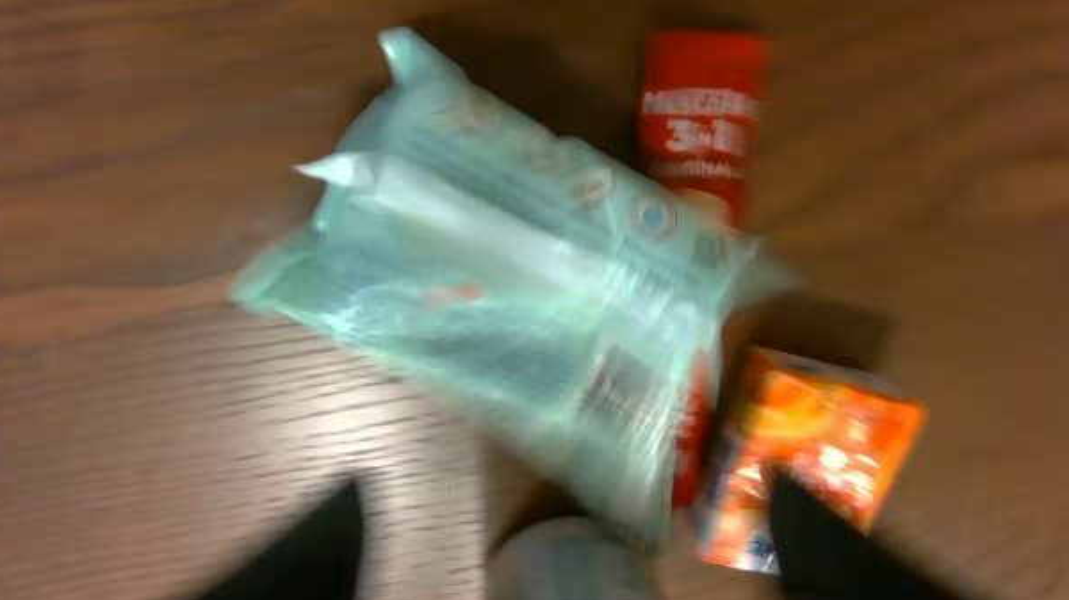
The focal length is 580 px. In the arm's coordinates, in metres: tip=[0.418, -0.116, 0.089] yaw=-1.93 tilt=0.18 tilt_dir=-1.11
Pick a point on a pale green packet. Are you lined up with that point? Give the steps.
Pale green packet: pixel (506, 323)
Spot straight below the gripper: (524, 358)
Gap right in the image ≈ -0.004 m
Gap up in the image ≈ 0.011 m
Image right, in the arm's axes = (cos(yaw), sin(yaw)) = (cos(-1.93), sin(-1.93)) = (-0.352, -0.936)
Image up, in the arm's axes = (-sin(yaw), cos(yaw)) = (0.936, -0.352)
Move = gap right × image right + gap up × image up = -0.004 × (-0.352, -0.936) + 0.011 × (0.936, -0.352) = (0.012, 0.000) m
New position = tip + move = (0.418, -0.116) + (0.012, 0.000) = (0.430, -0.116) m
Distance to move = √(0.012² + 0.000²) = 0.012 m
Lined up (within 0.02 m)? 0.012 < 0.02, so yes
